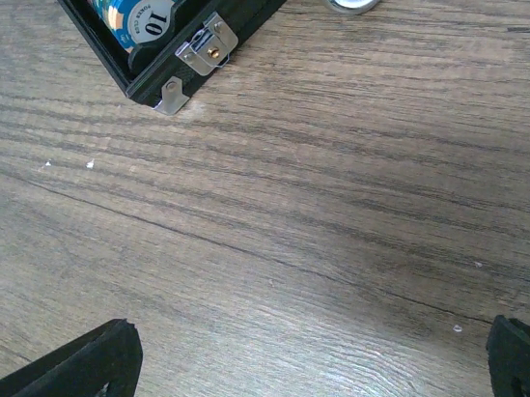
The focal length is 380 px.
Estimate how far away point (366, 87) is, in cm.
17.7
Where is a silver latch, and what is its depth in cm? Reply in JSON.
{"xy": [210, 46], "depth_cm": 17.7}
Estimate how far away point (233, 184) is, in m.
0.191
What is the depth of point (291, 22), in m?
0.193
